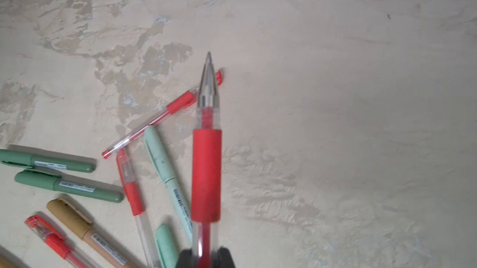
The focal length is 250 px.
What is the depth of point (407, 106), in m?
0.209
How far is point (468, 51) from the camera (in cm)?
21.0
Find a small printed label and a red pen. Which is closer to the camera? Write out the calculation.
Small printed label: pixel (101, 242), depth ≈ 23.7 cm
Red pen: pixel (34, 222), depth ≈ 26.5 cm
Depths: 23.7 < 26.5
Closer to the camera: small printed label
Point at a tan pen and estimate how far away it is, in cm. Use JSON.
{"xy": [66, 213], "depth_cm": 25.4}
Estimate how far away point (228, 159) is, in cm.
23.6
